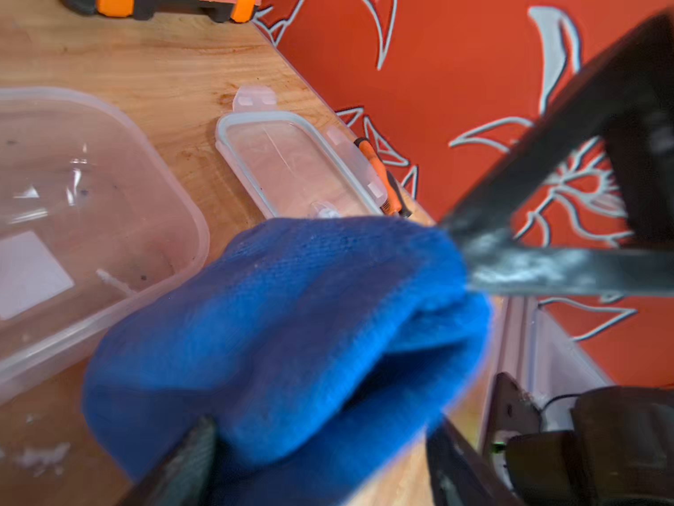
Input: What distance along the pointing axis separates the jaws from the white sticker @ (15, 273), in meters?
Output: 0.086 meters
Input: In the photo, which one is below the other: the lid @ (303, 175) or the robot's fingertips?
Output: The robot's fingertips
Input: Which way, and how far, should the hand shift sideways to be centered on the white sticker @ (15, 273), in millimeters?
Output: 172 millimeters left
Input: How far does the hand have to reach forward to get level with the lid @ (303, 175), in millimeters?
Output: 294 millimeters
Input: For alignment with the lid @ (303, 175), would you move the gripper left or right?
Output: Left
